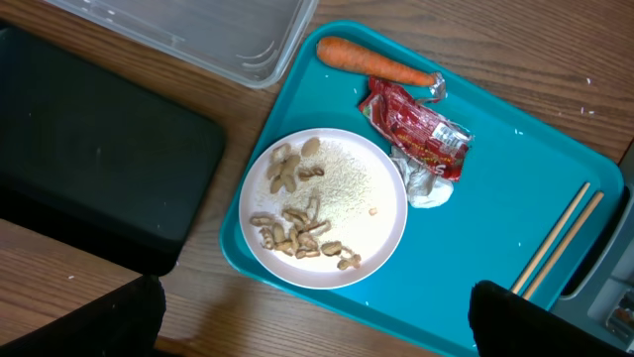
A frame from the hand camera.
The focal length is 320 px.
Plotting raw top-origin pixel (x, y) centers on a standard y-up chart, which point sits nearer the chart's bottom, the red wrapper or the carrot?
A) the red wrapper
B) the carrot
=> B
Should a stitched panorama frame go on the right or left edge to reveal more space on the red wrapper's side of the gripper?
A) right
B) left
=> A
Does the red wrapper lie within pixel columns 0 to width / 2?
A) no
B) yes
=> A
